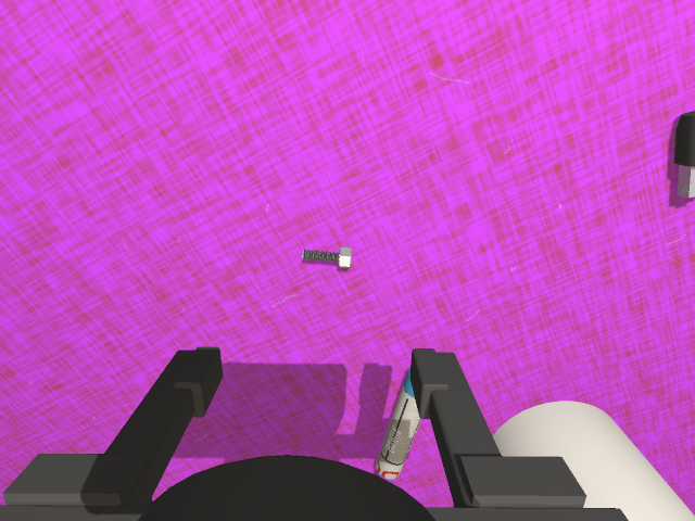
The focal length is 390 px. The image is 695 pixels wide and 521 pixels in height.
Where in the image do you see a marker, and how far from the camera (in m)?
(399, 434), 0.221 m

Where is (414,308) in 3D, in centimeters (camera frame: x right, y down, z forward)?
(3.6, 2.6, 20.8)

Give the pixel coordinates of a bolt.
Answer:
(330,256)

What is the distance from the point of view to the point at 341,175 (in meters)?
0.181

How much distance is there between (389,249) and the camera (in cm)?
19.5

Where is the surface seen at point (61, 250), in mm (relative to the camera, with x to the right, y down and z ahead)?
(-143, -5, 193)

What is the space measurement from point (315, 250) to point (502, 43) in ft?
0.395

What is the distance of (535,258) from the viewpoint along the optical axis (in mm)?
197

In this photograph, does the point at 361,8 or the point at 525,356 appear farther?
the point at 525,356

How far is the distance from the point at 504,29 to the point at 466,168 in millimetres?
57

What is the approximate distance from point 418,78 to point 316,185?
0.064m

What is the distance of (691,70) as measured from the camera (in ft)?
0.542

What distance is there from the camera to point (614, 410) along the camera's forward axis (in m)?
0.235

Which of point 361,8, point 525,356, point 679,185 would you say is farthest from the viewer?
point 525,356

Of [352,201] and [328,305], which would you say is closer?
[352,201]

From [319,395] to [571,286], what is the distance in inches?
6.00

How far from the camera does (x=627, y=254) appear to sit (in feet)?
0.646

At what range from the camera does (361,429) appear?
0.785 feet

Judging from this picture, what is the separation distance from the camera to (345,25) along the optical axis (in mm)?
158
